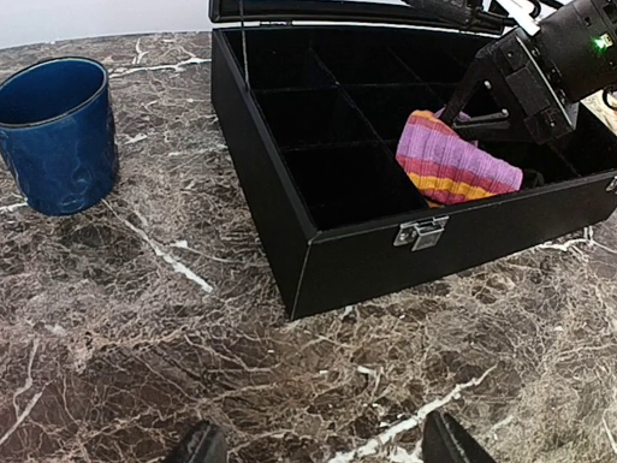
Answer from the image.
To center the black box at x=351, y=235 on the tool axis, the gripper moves 14 mm right and 2 mm up.
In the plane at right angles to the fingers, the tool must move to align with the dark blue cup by 165 mm left and 30 mm up.
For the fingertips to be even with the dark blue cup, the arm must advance 156 mm.
